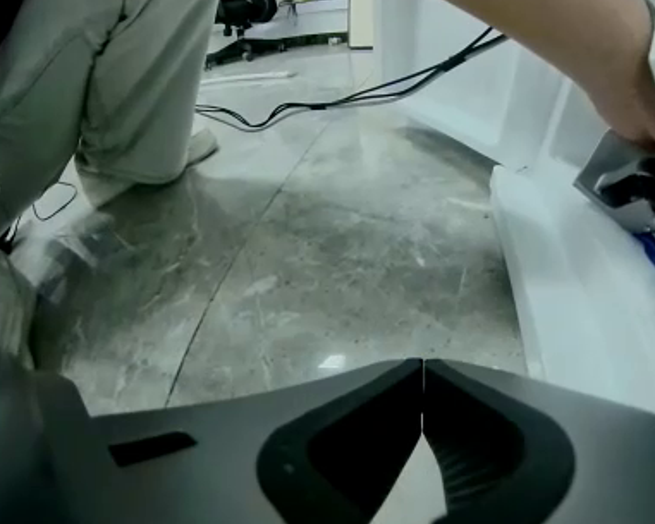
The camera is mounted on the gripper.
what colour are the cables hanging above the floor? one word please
black

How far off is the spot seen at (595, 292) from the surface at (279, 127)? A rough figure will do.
580 mm.

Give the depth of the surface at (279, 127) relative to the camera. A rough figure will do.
520 mm.

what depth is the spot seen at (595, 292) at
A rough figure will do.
105 mm.

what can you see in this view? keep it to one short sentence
there's a shiny tiled floor, some cables, a person kneeling in light trousers, someone's arm, a white panel structure, a wheeled chair base and the gripper.

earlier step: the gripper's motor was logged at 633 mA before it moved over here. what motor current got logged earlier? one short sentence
the gripper's motor was logged at 633 mA.

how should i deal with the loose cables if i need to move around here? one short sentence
lift them gently out of the way without yanking, so nothing gets unplugged or snagged.

